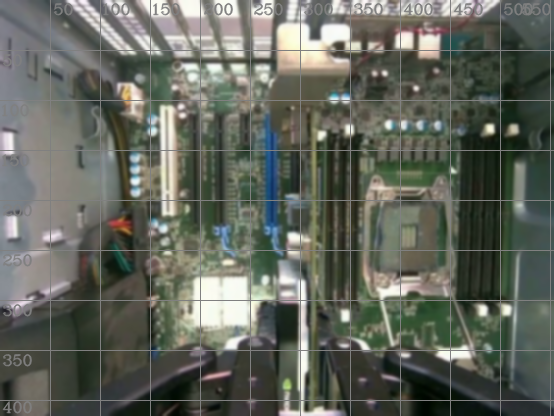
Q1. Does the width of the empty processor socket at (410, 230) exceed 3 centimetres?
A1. yes

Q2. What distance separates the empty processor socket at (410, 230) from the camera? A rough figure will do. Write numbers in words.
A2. twenty-nine centimetres

